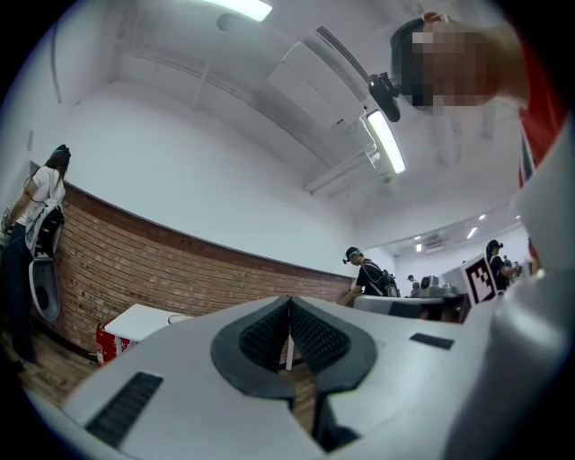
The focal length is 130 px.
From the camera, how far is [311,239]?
2211 millimetres

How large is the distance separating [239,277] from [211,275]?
1.007 feet

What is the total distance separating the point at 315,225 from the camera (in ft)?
7.827

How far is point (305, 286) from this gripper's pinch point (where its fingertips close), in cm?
211.7

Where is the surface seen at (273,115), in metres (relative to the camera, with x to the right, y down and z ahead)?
(-0.201, -1.687, 1.642)

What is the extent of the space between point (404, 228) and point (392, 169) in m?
1.562

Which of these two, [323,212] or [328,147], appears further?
[323,212]

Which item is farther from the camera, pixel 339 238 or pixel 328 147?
pixel 339 238

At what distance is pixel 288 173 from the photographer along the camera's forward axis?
7.539 ft

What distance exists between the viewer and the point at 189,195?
116.3cm

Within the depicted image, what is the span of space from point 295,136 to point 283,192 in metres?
0.919

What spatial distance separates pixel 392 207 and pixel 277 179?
9.702 ft

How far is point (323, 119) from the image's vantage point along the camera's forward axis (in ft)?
4.289

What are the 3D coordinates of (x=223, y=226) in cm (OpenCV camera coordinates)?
(-66.2, -3.6, 133.1)

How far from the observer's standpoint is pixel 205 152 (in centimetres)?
136.7

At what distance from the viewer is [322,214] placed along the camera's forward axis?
2.664 metres

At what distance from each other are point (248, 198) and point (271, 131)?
46.58 inches

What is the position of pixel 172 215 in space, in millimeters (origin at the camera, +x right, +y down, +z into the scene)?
(-1051, -138, 1022)

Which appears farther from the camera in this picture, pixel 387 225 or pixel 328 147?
pixel 387 225

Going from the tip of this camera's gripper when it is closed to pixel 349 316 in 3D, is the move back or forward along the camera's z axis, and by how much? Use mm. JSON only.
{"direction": "back", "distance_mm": 46}

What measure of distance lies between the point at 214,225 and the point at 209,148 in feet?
3.334

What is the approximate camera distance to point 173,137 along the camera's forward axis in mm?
1125

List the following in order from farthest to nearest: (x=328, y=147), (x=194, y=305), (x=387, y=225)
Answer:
(x=387, y=225)
(x=328, y=147)
(x=194, y=305)

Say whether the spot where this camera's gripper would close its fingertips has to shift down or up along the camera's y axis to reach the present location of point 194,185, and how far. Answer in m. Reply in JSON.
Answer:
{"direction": "up", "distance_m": 0.520}

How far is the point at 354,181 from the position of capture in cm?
262.0

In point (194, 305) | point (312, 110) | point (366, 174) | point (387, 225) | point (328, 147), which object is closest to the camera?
point (194, 305)

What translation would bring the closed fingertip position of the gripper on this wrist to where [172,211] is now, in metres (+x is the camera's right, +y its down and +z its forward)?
(-1.061, -0.226, 0.923)
